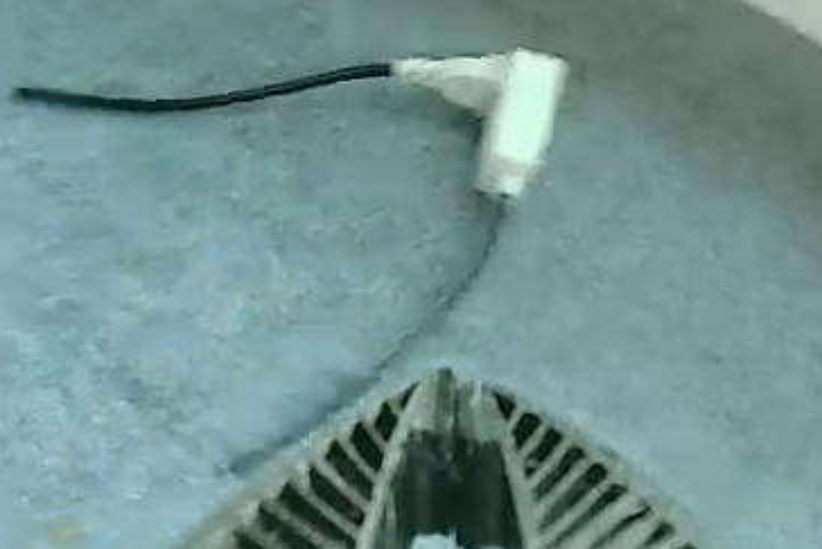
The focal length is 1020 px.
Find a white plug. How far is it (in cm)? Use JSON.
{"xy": [509, 89], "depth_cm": 33.7}
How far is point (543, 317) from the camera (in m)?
0.337
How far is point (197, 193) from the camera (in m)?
0.325
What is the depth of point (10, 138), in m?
0.317
